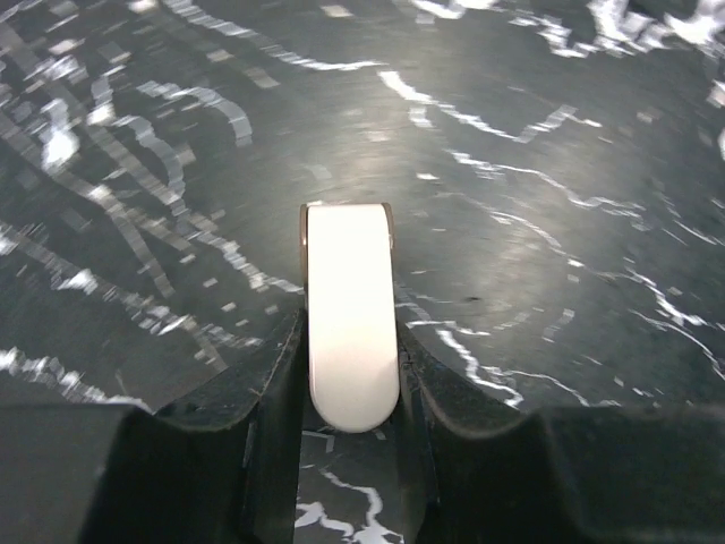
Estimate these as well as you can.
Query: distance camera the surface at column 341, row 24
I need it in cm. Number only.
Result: 14.9
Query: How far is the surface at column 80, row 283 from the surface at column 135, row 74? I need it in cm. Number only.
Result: 7.5
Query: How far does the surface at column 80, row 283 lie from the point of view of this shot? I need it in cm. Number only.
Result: 15.5
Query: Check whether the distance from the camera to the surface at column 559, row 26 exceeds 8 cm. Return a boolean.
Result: true
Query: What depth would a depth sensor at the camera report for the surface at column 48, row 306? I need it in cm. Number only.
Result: 15.5
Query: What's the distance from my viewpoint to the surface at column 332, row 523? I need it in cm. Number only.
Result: 15.8
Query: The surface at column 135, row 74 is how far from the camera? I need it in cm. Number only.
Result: 15.1
